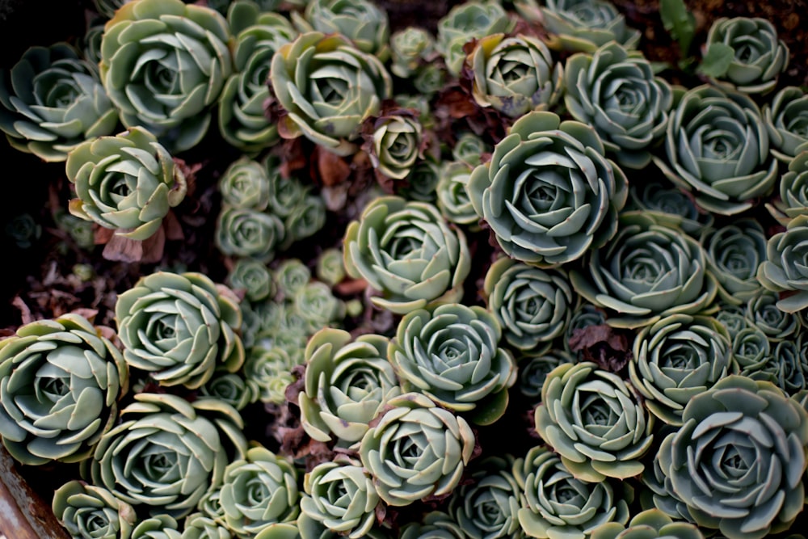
[INFO] the succulent rosette seen at [549, 191] aperture needed (millimetres): 88
